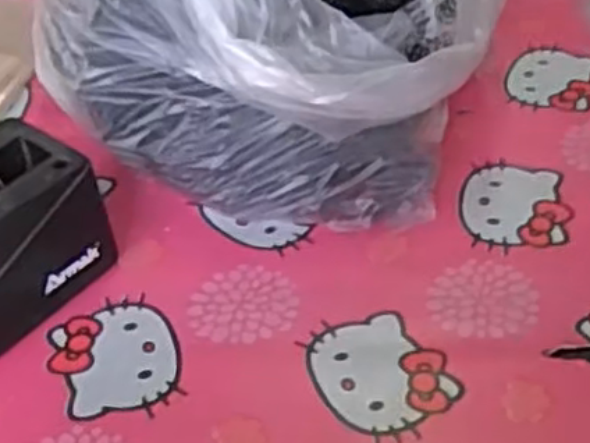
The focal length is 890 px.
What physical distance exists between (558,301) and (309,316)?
6.07 inches

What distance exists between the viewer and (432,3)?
61.3 centimetres

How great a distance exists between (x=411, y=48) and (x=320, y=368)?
22.5 cm

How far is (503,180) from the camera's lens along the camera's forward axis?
2.043ft

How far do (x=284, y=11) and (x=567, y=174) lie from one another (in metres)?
0.236

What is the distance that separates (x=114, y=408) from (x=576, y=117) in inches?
15.66

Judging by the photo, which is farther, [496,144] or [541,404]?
[496,144]

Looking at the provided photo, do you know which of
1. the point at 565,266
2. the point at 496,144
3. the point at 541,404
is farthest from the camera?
the point at 496,144

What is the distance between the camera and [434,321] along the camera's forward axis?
53.8 centimetres

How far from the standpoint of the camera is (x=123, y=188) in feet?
2.124

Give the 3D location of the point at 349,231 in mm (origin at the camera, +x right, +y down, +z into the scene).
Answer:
(37, 7, 596)

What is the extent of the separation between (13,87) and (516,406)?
0.515m

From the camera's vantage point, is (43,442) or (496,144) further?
(496,144)

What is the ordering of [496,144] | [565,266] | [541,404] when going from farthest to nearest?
[496,144]
[565,266]
[541,404]

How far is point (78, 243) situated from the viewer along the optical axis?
0.555 metres

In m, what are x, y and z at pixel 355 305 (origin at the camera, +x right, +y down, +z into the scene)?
(0.038, 0.052, 0.553)

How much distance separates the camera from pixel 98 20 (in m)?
0.563

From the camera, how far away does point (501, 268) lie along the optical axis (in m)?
0.566

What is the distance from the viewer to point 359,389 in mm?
508

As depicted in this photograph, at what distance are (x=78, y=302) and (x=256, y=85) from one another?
0.183 m

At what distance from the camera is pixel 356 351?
0.527m

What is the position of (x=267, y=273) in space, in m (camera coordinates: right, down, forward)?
(-0.017, 0.034, 0.580)
